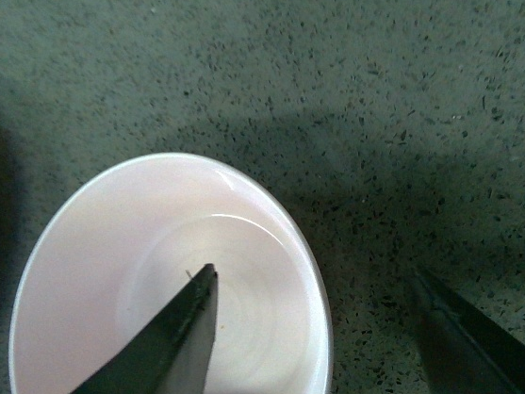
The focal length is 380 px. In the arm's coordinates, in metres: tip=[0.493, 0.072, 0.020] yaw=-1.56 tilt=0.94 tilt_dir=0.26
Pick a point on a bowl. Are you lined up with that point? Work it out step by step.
Bowl: pixel (120, 270)
Going straight down, the gripper lands at: (315, 278)
Error right in the image ≈ -0.094 m
Error up in the image ≈ 0.010 m
Image right, in the arm's axes = (cos(yaw), sin(yaw)) = (cos(-1.56), sin(-1.56)) = (0.011, -1.000)
Image up, in the arm's axes = (-sin(yaw), cos(yaw)) = (1.000, 0.011)
Move = error right · image right + error up · image up = -0.094 · (0.011, -1.000) + 0.010 · (1.000, 0.011) = (0.009, 0.094) m
Target = tip + move = (0.493, 0.072) + (0.009, 0.094) = (0.502, 0.166) m
Length of the move = √(0.009² + 0.094²) = 0.094 m
Lined up (within 0.02 m)? 0.094 ≥ 0.02, so no
